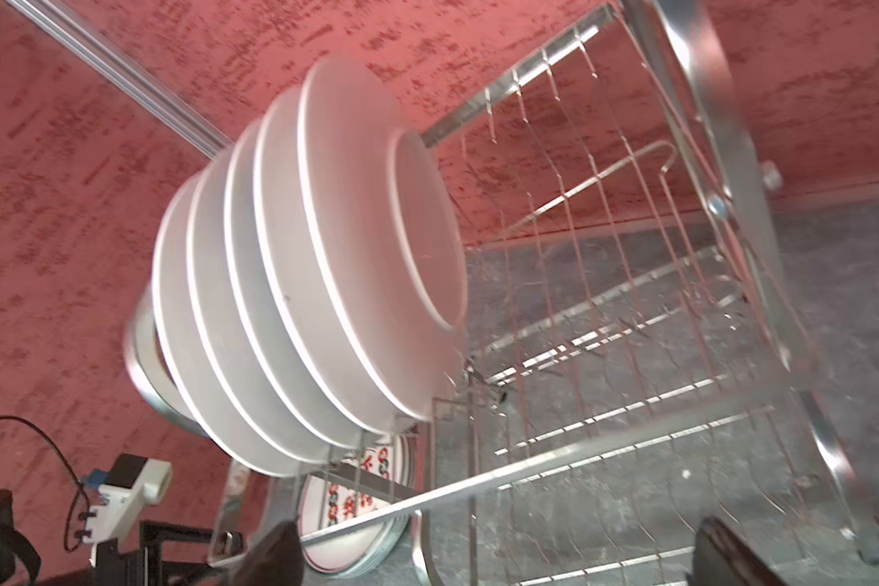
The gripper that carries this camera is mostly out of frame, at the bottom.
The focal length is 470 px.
Input: The plate @ (210, 405), relative to the gripper: left side or right side?
Output: left
Input: How far does the TCP still need to travel forward to reach the level of the plate @ (210, 405) in cm? Round it. Just the number.
Output: 10
